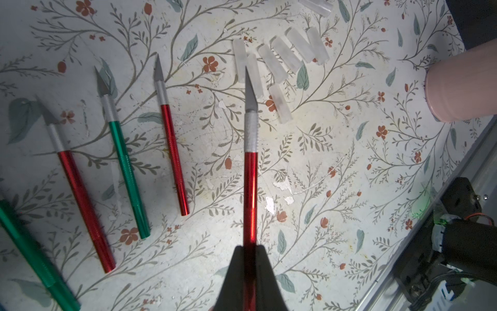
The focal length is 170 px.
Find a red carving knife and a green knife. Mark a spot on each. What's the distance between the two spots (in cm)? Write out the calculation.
Red carving knife: pixel (97, 235), depth ≈ 13.6 cm
Green knife: pixel (106, 97), depth ≈ 14.0 cm
Offset in the image plane ≈ 10.3 cm
Depth offset = 14.0 - 13.6 = 0.4 cm
Straight-line distance = sqrt(offset in the image plane^2 + depth offset^2) = sqrt(10.3^2 + 0.4^2) = 10.3 cm
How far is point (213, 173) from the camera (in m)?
0.170
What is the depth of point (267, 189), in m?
0.186
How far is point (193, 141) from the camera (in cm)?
16.6
